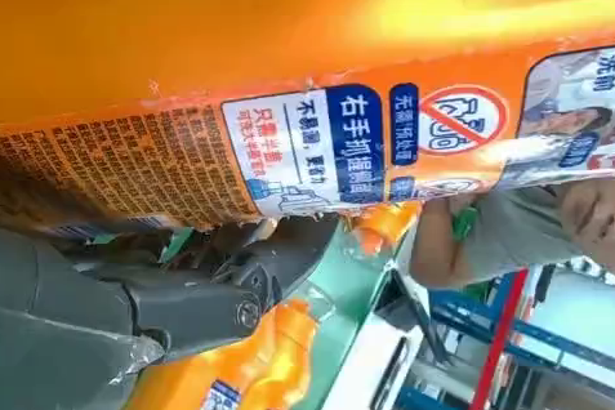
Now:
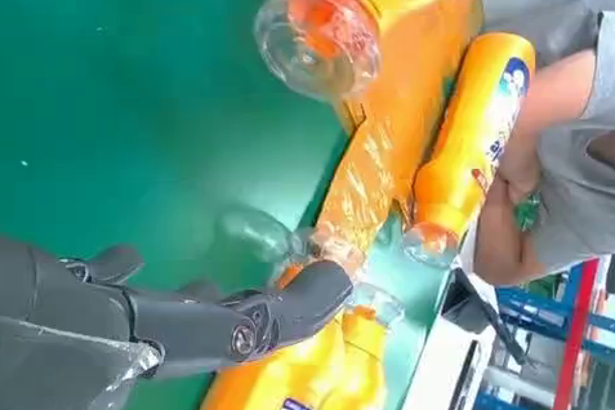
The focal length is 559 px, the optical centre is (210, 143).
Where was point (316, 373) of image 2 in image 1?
[247, 358]
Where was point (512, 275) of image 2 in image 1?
[444, 279]
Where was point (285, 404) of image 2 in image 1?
[214, 385]
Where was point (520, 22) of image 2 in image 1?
hidden
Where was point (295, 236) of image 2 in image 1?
hidden
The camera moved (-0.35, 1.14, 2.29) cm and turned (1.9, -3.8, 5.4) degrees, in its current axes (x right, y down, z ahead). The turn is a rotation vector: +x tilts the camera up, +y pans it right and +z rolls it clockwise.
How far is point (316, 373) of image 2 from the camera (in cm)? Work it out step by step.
Match in image 1: (247, 358)
Lens distortion: small
With the camera's turn undone = (247, 358) rotated by (-1.9, 3.8, -5.4) degrees = (307, 375)
Shift in x = 307 - 316 = -9 px, too small to triangulate
Depth by eye ≈ 37.6 cm
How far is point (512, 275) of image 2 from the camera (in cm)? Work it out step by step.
Match in image 1: (444, 279)
Lens distortion: small
With the camera's turn undone = (444, 279) rotated by (-1.9, 3.8, -5.4) degrees = (504, 278)
Shift in x = 504 - 512 = -8 px, too small to triangulate
Depth by eye ≈ 97.6 cm
